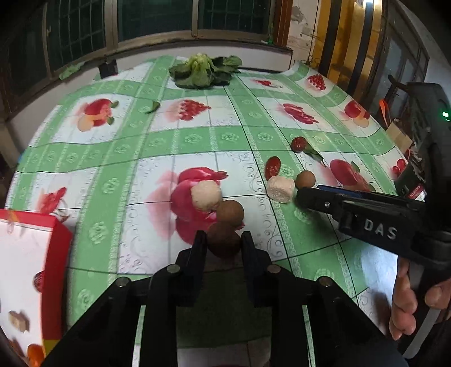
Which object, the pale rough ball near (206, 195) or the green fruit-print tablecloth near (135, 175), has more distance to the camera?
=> green fruit-print tablecloth
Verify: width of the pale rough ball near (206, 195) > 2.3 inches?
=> nope
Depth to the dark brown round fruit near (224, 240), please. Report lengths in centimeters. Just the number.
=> 11.1
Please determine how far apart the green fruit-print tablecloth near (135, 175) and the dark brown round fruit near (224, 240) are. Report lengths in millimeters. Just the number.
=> 127
